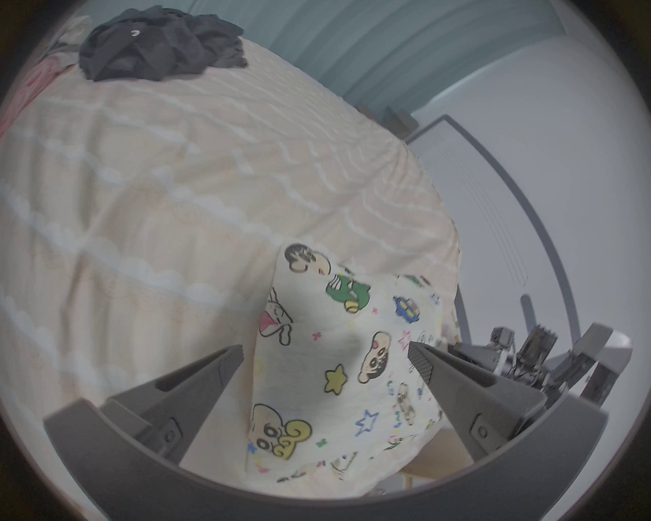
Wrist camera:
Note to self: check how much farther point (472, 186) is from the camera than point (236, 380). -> 53.7 centimeters
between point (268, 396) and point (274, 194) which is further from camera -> point (274, 194)
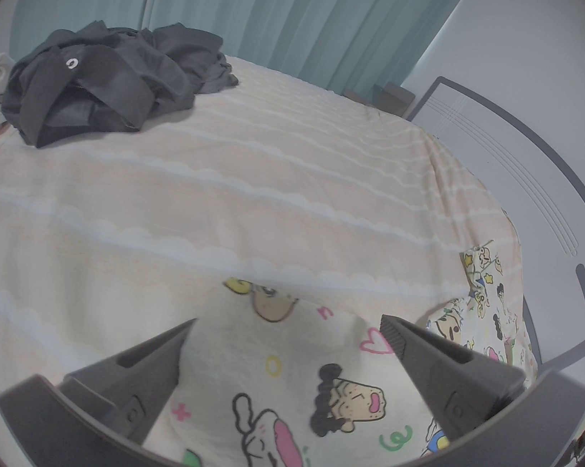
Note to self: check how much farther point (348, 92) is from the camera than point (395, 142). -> 59.0 centimeters
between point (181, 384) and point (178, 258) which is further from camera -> point (178, 258)
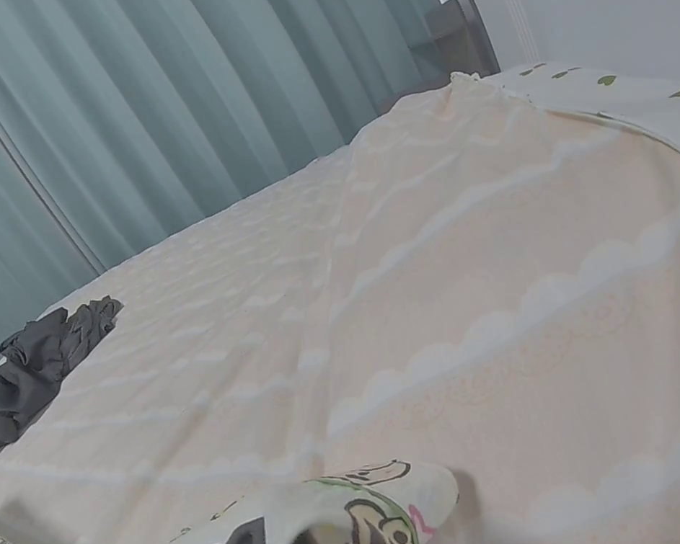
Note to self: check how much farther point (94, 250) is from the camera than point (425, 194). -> 123.1 centimeters
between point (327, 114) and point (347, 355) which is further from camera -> point (327, 114)
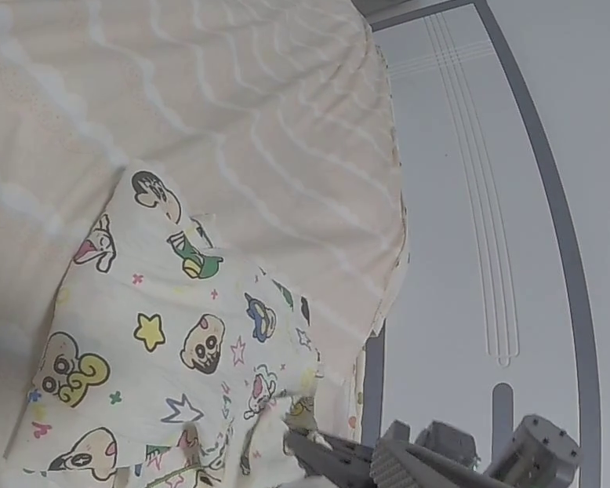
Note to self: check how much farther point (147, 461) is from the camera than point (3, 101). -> 4.4 centimeters
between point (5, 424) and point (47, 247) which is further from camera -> point (47, 247)
